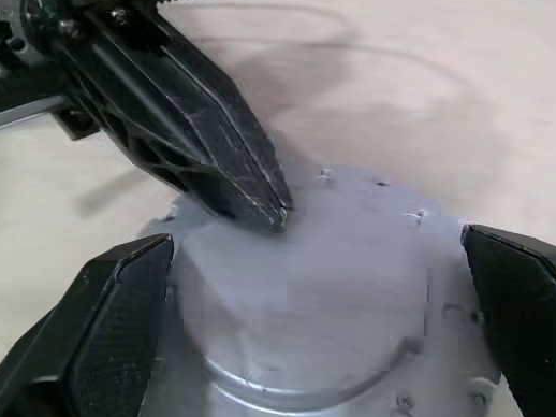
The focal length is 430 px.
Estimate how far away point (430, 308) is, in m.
0.09
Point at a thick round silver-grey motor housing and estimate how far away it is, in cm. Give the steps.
Position in the image: (323, 345)
Edges: (163, 320), (480, 320)
Apparent span = 480 - 163 = 317 px
Actual span: about 6.8 cm
Distance from the camera = focal length * actual span / apparent span = 430 * 6.8 / 317 = 9.2 cm
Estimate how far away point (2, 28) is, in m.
0.11
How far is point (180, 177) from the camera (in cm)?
10.4
